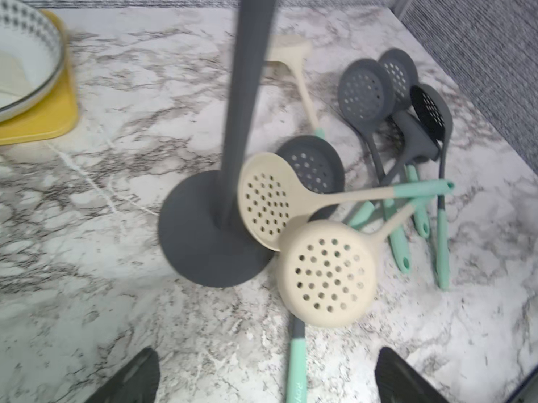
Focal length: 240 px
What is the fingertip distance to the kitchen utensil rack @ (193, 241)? 18.7 centimeters
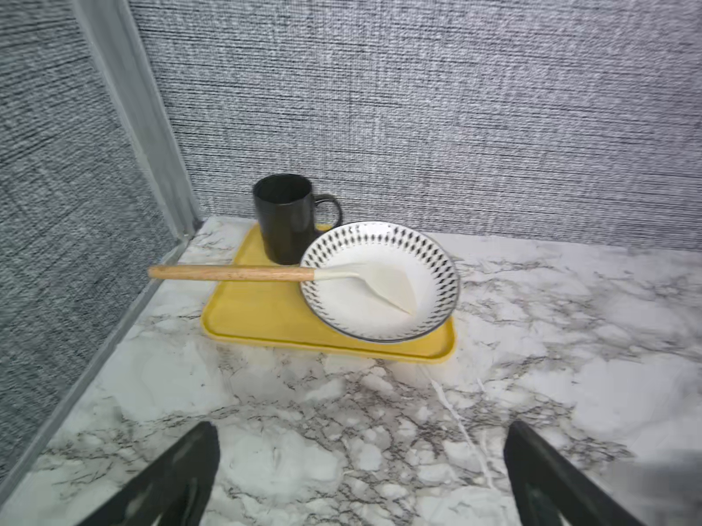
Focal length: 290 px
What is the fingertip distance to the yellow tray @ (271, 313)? 28.4 centimeters
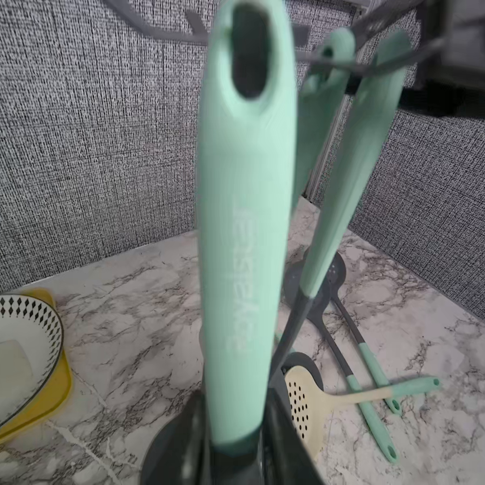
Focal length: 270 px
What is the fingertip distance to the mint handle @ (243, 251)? 6.6 centimeters
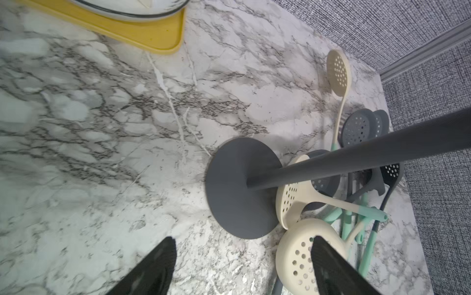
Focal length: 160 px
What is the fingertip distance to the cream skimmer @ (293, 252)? 15.7 centimeters
